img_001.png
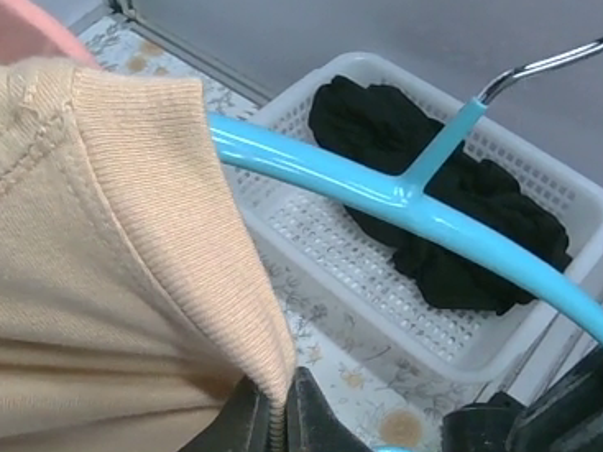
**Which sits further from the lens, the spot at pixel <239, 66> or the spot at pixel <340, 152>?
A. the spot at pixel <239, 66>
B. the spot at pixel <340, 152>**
A

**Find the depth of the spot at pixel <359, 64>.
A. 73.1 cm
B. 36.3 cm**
A

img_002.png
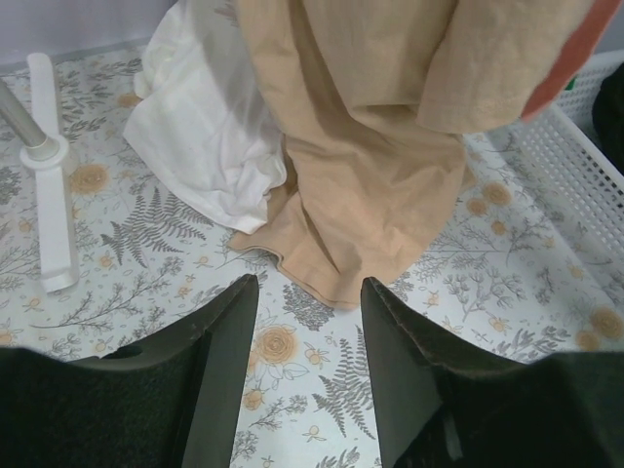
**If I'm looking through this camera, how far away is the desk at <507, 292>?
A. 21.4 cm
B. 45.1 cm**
B

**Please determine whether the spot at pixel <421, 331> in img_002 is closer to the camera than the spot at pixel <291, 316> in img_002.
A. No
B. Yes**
B

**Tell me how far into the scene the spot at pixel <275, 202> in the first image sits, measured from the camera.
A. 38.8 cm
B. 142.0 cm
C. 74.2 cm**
C

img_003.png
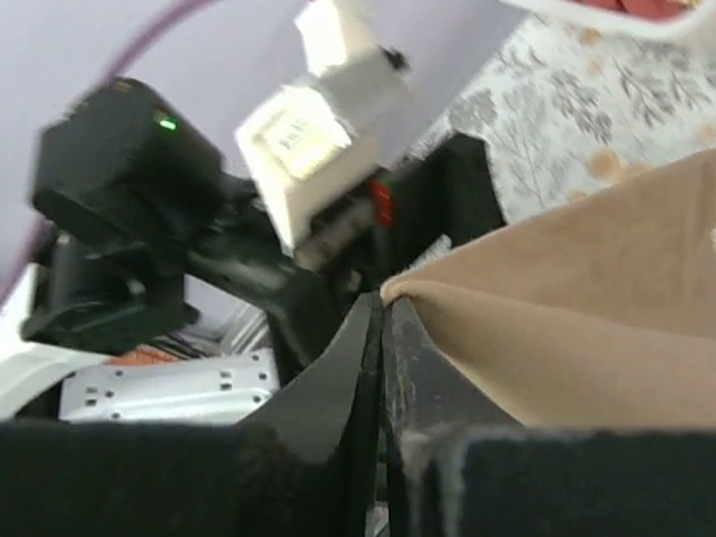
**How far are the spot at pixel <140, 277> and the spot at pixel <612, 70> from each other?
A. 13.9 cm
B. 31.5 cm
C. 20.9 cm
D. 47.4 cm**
D

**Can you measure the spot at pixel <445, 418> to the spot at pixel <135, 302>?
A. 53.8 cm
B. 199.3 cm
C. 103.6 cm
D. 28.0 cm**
D

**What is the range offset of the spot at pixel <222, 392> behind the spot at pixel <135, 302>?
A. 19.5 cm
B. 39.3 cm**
A

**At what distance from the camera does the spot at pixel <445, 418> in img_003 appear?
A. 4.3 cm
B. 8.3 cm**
B

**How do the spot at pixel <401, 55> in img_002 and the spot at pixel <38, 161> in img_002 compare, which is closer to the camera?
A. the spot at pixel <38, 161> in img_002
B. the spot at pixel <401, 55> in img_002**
B

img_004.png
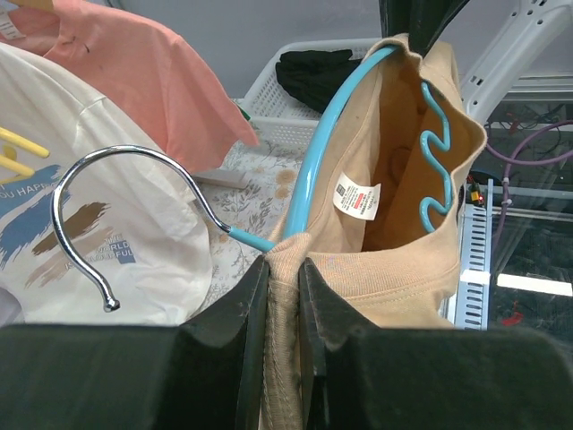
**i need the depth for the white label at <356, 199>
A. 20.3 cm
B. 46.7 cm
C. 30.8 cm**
A

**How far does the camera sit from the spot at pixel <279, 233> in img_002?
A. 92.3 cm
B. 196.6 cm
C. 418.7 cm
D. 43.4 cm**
D

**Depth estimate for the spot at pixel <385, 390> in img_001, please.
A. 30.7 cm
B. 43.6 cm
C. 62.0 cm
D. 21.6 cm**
C

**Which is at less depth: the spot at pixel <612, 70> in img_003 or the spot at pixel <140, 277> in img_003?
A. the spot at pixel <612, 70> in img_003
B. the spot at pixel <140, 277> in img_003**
B

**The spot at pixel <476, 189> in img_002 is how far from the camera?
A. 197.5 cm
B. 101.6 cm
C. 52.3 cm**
C

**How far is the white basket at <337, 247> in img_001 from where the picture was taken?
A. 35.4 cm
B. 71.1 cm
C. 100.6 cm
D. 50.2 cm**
B

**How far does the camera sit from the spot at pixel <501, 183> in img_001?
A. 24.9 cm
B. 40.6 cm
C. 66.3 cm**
C

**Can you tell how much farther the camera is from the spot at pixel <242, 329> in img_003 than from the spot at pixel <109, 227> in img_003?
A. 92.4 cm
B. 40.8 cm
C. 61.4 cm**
C

